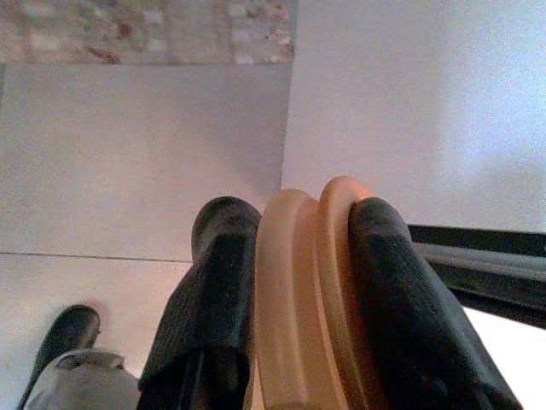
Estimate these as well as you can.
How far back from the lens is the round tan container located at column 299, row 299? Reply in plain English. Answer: Close to 2.6 inches.
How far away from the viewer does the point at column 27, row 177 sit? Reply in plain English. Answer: Close to 21.6 inches.
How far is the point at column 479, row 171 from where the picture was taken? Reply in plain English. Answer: Maybe 13.5 inches.
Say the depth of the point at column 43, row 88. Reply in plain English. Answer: About 22.1 inches.
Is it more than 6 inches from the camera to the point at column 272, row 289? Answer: no
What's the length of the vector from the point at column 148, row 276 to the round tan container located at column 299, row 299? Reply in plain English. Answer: My estimate is 24.0 inches.
